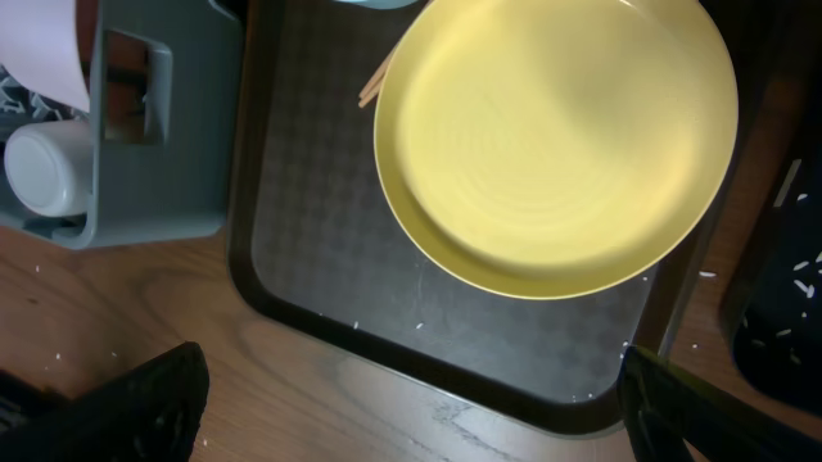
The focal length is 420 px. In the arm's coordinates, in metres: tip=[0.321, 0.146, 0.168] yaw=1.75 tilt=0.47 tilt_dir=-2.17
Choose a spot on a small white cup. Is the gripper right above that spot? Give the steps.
Small white cup: at (49, 149)
Going straight down, the gripper lands at: (503, 259)
Gap right in the image: about -0.249 m
Gap up in the image: about 0.064 m
Image right, in the arm's axes = (cos(yaw), sin(yaw)) = (cos(1.75), sin(1.75)) = (-0.178, 0.984)
Image up, in the arm's axes = (-sin(yaw), cos(yaw)) = (-0.984, -0.178)
Move = gap right * image right + gap up * image up = -0.249 * (-0.178, 0.984) + 0.064 * (-0.984, -0.178) = (-0.019, -0.256) m
Target = tip + move = (0.321, 0.146) + (-0.019, -0.256) = (0.302, -0.110) m
Length of the move = sqrt((-0.019)^2 + (-0.256)^2) = 0.257 m
Lined up (within 0.02 m)? 0.257 >= 0.02, so no
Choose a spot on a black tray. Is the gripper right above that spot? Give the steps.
Black tray: at (332, 273)
Going straight down, the gripper lands at: (503, 259)
Gap right in the image: about -0.122 m
Gap up in the image: about -0.019 m
Image right, in the arm's axes = (cos(yaw), sin(yaw)) = (cos(1.75), sin(1.75)) = (-0.178, 0.984)
Image up, in the arm's axes = (-sin(yaw), cos(yaw)) = (-0.984, -0.178)
Move = gap right * image right + gap up * image up = -0.122 * (-0.178, 0.984) + (-0.019) * (-0.984, -0.178) = (0.040, -0.117) m
Target = tip + move = (0.321, 0.146) + (0.040, -0.117) = (0.361, 0.029) m
Length of the move = sqrt(0.040^2 + (-0.117)^2) = 0.124 m
Lined up (within 0.02 m)? 0.124 >= 0.02, so no
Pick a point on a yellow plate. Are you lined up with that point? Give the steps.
Yellow plate: at (555, 127)
Going straight down, the gripper lands at: (503, 259)
Gap right in the image: about 0.026 m
Gap up in the image: about 0.079 m
Image right, in the arm's axes = (cos(yaw), sin(yaw)) = (cos(1.75), sin(1.75)) = (-0.178, 0.984)
Image up, in the arm's axes = (-sin(yaw), cos(yaw)) = (-0.984, -0.178)
Move = gap right * image right + gap up * image up = 0.026 * (-0.178, 0.984) + 0.079 * (-0.984, -0.178) = (-0.082, 0.012) m
Target = tip + move = (0.321, 0.146) + (-0.082, 0.012) = (0.239, 0.158) m
Length of the move = sqrt((-0.082)^2 + 0.012^2) = 0.083 m
Lined up (within 0.02 m)? 0.083 >= 0.02, so no
